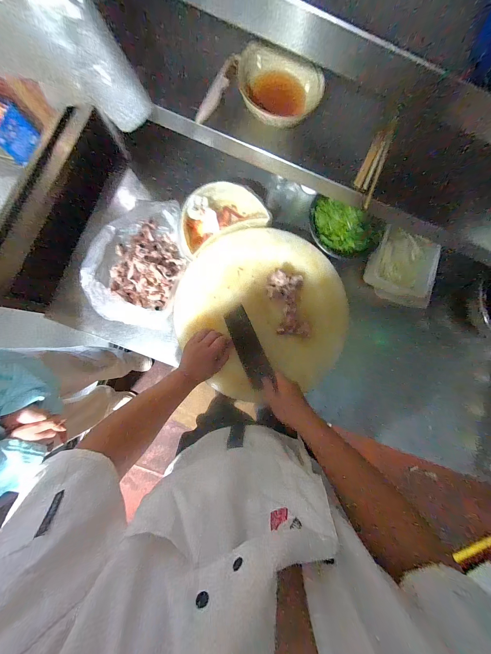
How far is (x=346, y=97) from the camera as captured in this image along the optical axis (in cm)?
43.7

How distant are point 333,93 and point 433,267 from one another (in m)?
0.513

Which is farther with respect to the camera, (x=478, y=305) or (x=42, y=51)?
(x=478, y=305)

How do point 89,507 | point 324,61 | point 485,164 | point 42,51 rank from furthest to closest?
point 485,164
point 324,61
point 42,51
point 89,507

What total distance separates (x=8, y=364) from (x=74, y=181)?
0.485 meters

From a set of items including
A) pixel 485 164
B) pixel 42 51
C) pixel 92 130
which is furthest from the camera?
pixel 92 130

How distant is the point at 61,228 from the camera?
62.0 cm

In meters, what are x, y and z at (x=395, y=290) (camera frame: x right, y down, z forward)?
(0.443, -0.109, 0.674)

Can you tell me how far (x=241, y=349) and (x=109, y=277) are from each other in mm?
417

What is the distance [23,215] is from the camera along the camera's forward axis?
557mm

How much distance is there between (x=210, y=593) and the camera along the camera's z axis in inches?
7.33

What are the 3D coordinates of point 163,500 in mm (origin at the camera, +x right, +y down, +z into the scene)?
(-99, 210, 275)

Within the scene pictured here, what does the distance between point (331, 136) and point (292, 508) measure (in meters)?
0.679

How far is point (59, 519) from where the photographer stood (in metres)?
0.224

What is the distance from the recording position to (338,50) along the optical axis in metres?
0.402

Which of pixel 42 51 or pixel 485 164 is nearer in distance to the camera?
pixel 42 51

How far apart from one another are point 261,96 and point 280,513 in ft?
2.359

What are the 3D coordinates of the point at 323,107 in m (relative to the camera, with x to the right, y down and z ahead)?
(0.158, -0.448, 0.464)

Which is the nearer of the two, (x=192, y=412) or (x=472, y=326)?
(x=192, y=412)

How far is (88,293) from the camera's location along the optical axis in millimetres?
516

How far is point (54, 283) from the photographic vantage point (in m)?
0.632

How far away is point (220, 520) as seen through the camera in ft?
0.857

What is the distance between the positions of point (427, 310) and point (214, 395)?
0.662 m
